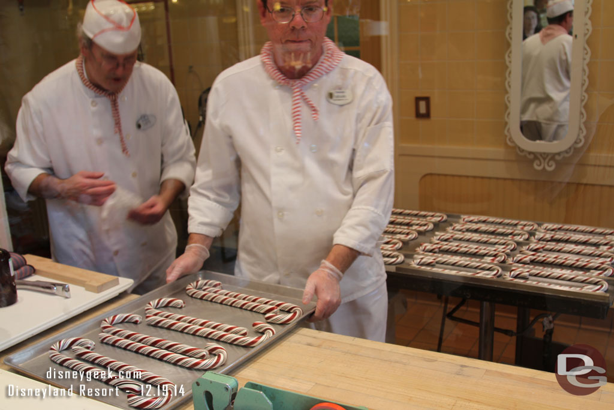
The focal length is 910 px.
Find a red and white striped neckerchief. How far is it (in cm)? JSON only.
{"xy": [304, 80], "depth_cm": 273.9}
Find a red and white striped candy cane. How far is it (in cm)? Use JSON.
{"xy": [214, 334], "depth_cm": 238.6}
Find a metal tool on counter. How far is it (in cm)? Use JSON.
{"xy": [45, 287], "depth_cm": 267.8}
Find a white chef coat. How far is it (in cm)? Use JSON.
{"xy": [298, 173], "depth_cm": 275.3}
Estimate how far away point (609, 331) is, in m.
2.96
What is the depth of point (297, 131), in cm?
274.9
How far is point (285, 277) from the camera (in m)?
2.87
